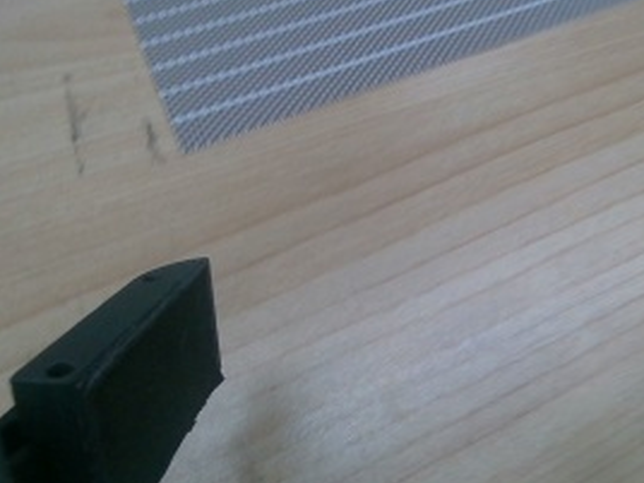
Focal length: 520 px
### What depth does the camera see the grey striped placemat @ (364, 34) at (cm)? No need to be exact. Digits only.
18

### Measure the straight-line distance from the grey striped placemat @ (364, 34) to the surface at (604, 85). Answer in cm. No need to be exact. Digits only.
8

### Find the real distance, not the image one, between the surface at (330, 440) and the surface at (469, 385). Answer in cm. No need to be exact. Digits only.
3

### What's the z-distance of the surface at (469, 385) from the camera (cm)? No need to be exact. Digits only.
12

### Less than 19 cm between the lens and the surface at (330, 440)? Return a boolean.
True

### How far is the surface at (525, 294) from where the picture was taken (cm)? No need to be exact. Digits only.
13

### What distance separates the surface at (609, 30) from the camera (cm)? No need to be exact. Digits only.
17

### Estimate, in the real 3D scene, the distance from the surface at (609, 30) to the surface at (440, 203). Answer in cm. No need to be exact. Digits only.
9

